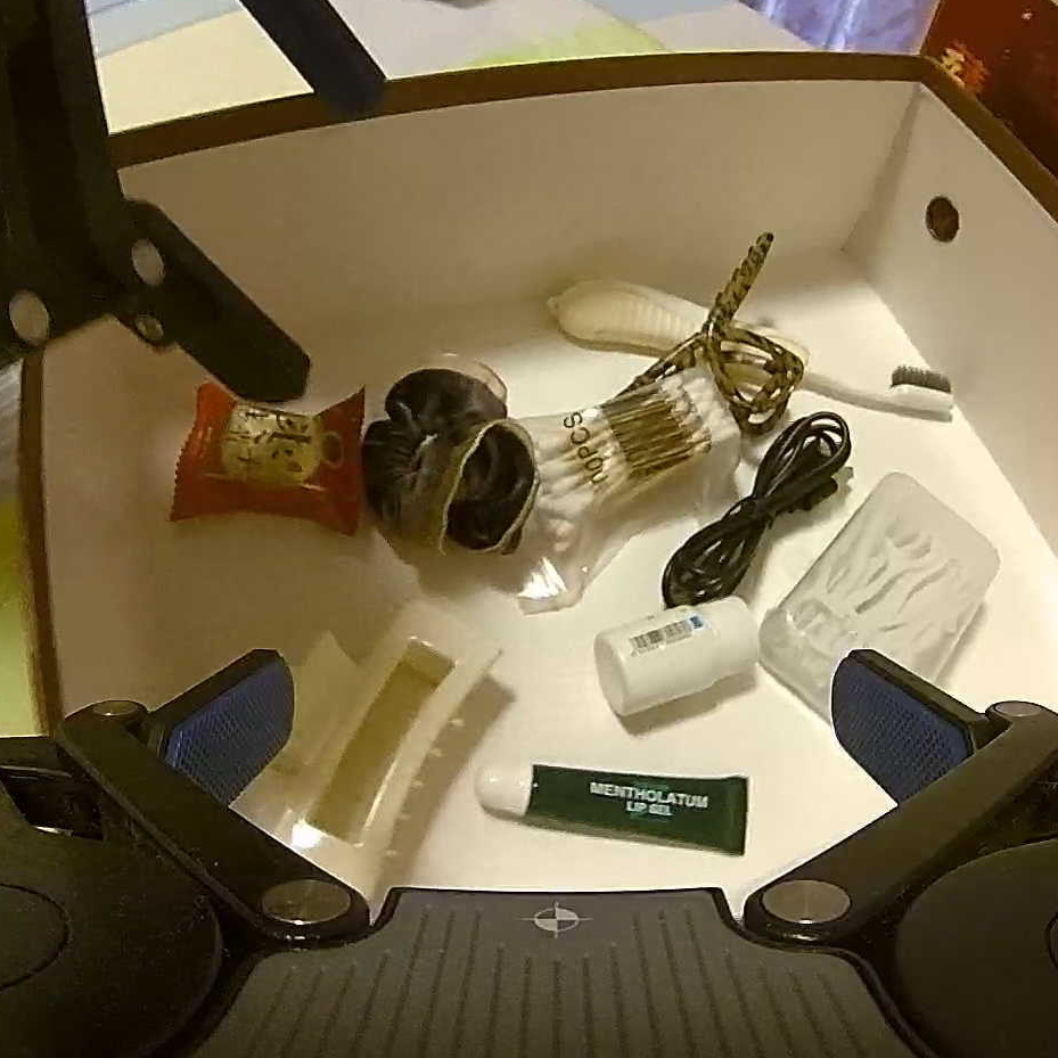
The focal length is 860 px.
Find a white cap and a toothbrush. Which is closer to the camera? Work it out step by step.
White cap: at (673, 653), depth ~ 24.4 cm
Toothbrush: at (610, 314), depth ~ 33.5 cm
Compare the depths: 24.4 < 33.5
Answer: white cap
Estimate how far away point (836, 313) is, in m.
0.37
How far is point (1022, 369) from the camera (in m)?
0.31
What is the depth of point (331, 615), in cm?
26.4
